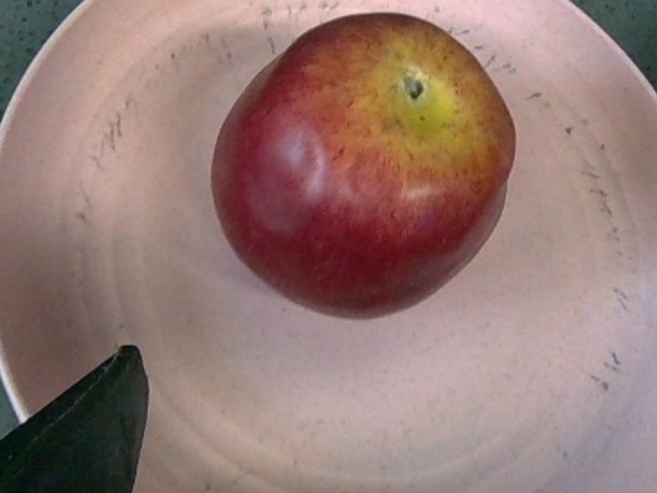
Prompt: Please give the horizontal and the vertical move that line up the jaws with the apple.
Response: Left 0.9 cm, then up 0.1 cm

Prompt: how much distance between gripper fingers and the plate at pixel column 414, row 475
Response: 11.5 cm

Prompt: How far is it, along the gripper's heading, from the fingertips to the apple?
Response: 7.5 cm

